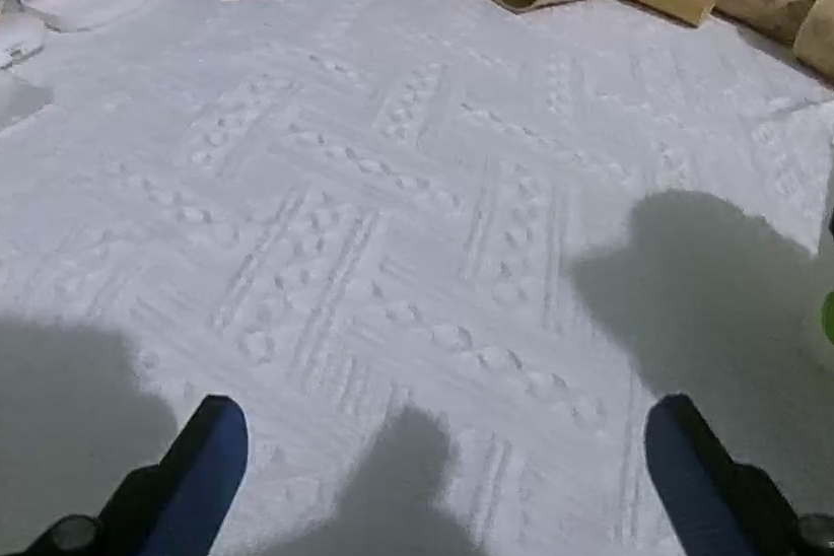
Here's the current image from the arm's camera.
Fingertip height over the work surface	2.1 inches
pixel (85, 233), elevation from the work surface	0.0 inches
